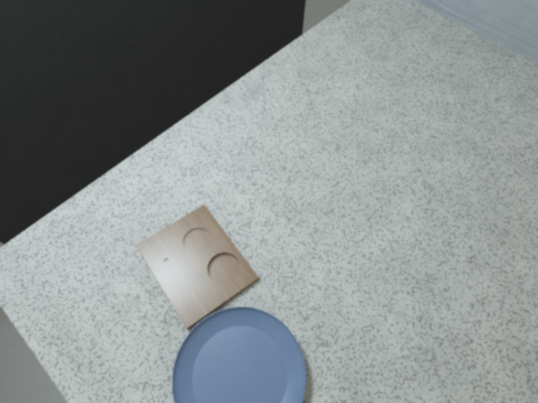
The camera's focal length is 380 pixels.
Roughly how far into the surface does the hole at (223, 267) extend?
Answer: Around 0.008 metres
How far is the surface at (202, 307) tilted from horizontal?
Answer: Around 0°
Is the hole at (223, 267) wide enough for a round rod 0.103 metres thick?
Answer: No
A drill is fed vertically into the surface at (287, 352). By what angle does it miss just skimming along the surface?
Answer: Around 65°
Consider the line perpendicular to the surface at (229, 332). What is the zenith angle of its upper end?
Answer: Around 1°
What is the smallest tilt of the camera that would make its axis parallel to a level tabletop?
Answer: Around 61°
